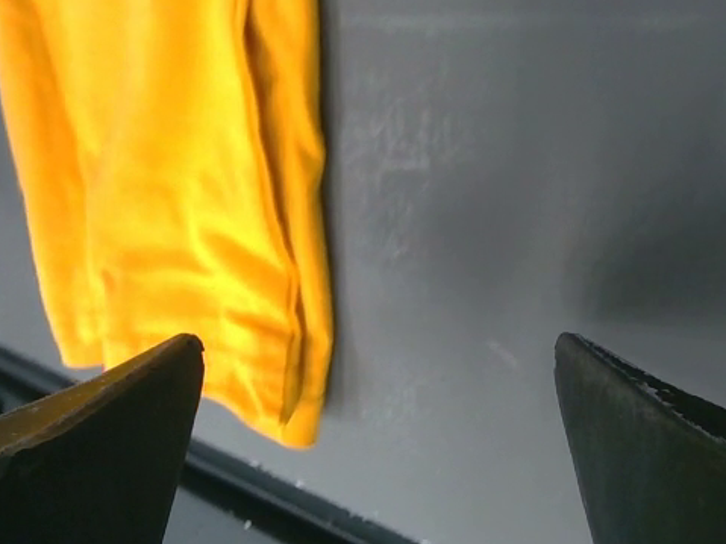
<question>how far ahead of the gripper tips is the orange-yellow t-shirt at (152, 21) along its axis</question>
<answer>roughly 0.093 m</answer>
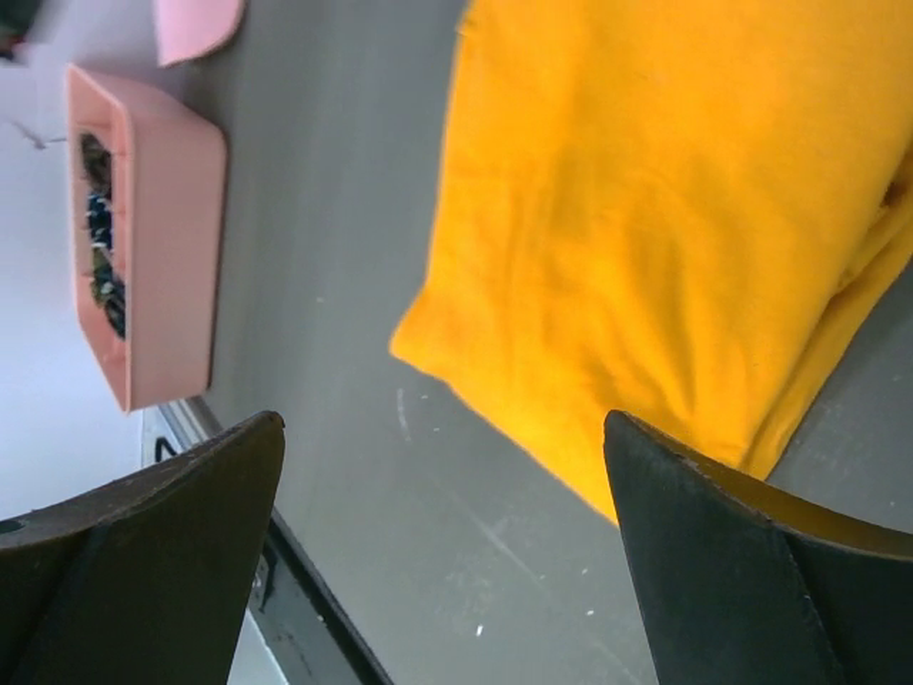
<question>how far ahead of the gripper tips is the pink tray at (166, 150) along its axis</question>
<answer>roughly 0.342 m</answer>
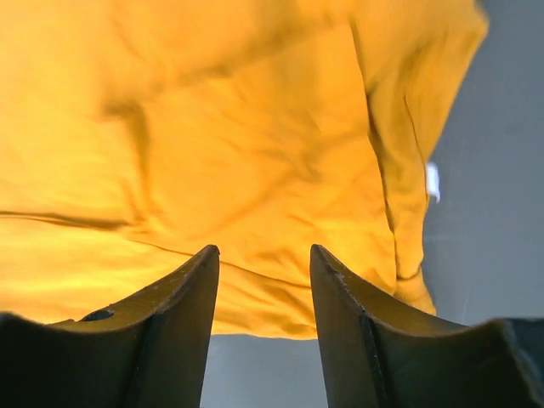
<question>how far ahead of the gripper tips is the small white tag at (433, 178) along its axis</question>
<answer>roughly 0.040 m</answer>
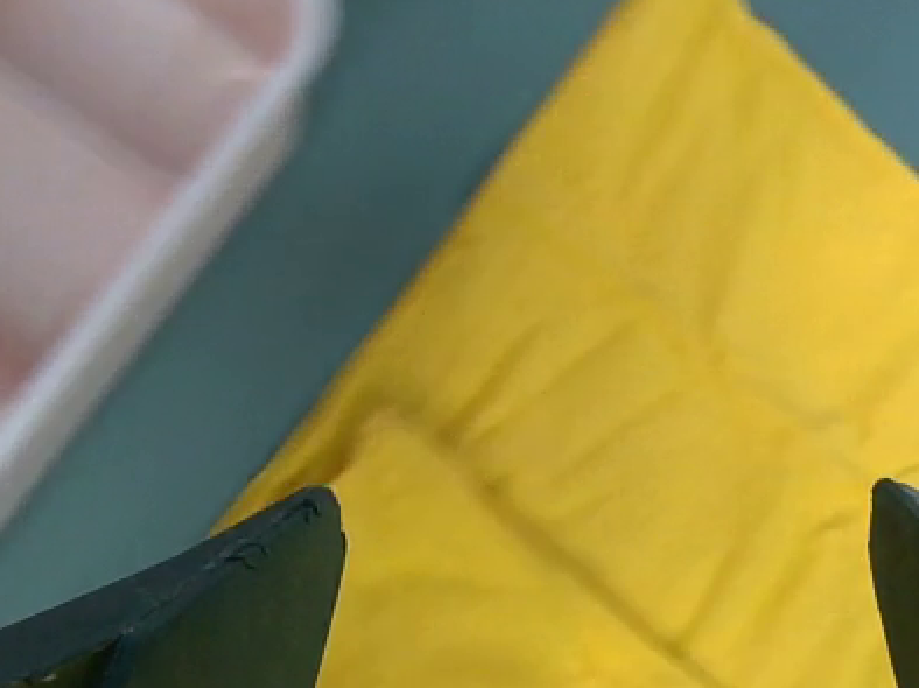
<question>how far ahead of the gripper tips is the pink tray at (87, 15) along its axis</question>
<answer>roughly 0.166 m</answer>
